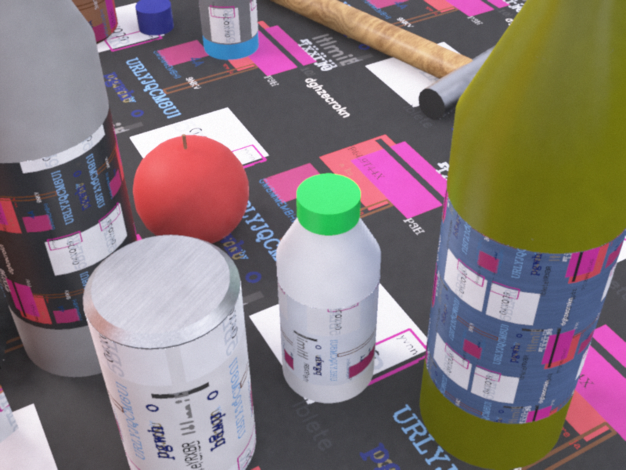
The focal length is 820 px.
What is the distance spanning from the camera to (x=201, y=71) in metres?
0.70

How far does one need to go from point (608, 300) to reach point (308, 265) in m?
0.22

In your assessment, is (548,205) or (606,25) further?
(548,205)

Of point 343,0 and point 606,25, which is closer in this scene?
point 606,25

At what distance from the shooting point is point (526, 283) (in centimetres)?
32.6

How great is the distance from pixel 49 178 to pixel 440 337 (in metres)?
0.19

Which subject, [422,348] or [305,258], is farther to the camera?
[422,348]

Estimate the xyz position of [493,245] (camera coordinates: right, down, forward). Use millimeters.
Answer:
(71, 4, 321)

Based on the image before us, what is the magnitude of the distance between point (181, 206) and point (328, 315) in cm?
14.1

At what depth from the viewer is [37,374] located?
18.21 inches

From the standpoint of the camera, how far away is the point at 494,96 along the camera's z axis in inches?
11.69

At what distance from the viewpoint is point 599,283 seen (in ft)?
1.10

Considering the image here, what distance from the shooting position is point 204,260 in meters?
0.35

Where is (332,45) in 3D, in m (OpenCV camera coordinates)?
(0.017, -0.171, 0.737)

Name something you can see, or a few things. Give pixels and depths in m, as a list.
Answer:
- cylinder (154, 16): 0.741 m
- can (174, 353): 0.327 m

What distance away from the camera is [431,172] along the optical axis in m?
0.60

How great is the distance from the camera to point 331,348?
41.5 centimetres

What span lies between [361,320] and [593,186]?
5.98 inches
